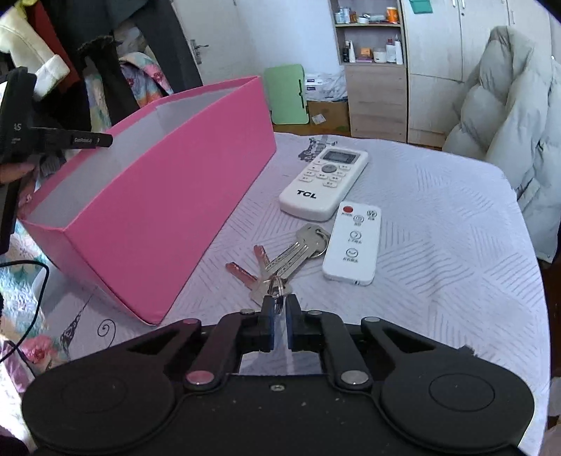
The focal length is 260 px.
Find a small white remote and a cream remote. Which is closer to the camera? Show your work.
Small white remote: at (351, 255), depth: about 19.4 cm
Cream remote: at (312, 196), depth: about 24.1 cm
Depths: 19.4 < 24.1
Closer: small white remote
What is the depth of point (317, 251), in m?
0.21
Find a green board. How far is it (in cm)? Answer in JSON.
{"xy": [283, 81], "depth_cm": 205.1}
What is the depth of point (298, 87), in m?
2.03
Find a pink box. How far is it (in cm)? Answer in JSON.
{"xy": [180, 163], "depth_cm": 18.6}
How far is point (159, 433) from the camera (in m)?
0.04
